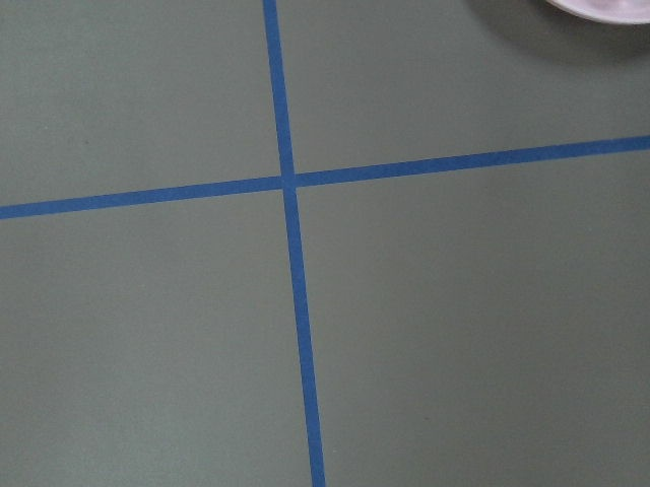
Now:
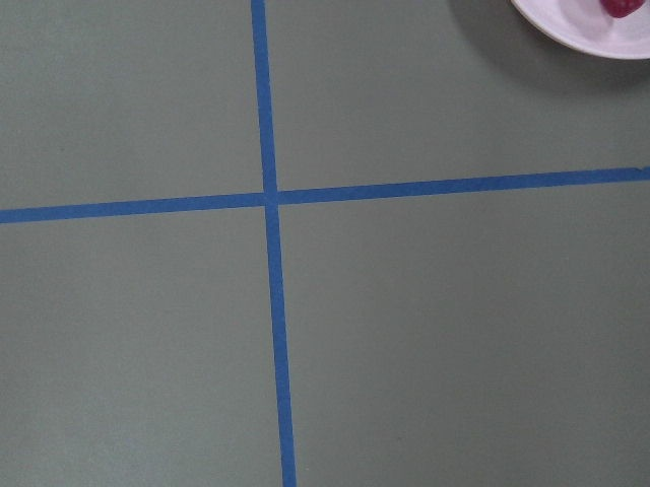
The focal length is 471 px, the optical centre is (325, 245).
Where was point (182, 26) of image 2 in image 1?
[197, 19]
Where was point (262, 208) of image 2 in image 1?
[280, 191]
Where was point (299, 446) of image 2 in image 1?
[324, 428]
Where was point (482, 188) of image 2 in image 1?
[499, 162]
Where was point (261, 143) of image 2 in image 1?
[277, 128]
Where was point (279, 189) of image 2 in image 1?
[296, 172]
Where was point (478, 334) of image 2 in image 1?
[501, 309]
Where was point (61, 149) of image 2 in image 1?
[85, 143]
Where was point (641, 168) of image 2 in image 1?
out of view
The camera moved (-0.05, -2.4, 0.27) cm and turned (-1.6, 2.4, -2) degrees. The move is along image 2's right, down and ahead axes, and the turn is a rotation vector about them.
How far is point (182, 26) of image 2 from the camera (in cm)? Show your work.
Same point in image 1: (197, 19)
Lens distortion: small
Without the rotation = (197, 19) rotated by (1.6, -2.4, 2) degrees = (182, -5)
Parallax in y = -5 - 26 = -31 px
Pixels from centre = -5 - 245 = -250 px
Depth = (focal length · move down - pixels from centre · move ahead) / parallax = (471 · (-2.4) - (-250) · 0.27) / (-31) = (-1130.4 - (-67.5)) / (-31) = -1062.9 / (-31) = 34.3 cm
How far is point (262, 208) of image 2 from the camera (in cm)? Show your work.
Same point in image 1: (280, 191)
Lens distortion: small
Without the rotation = (280, 191) rotated by (1.6, -2.4, 2) degrees = (262, 175)
Parallax in y = 175 - 208 = -33 px
Pixels from centre = 175 - 245 = -70 px
Depth = (focal length · move down - pixels from centre · move ahead) / parallax = (471 · (-2.4) - (-70) · 0.27) / (-33) = (-1130.4 - (-18.9)) / (-33) = -1111.5 / (-33) = 33.7 cm
